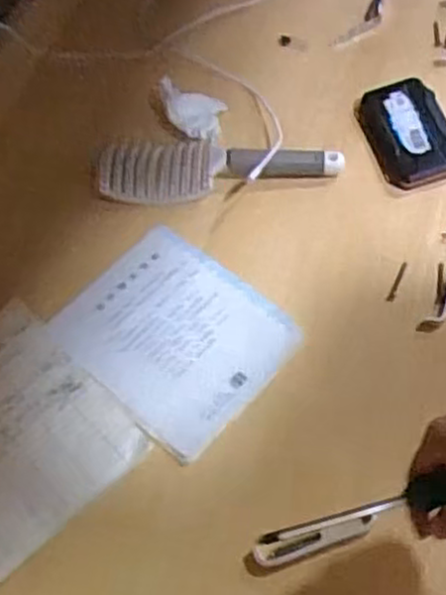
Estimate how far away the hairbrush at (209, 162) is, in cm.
73.5
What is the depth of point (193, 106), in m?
0.747
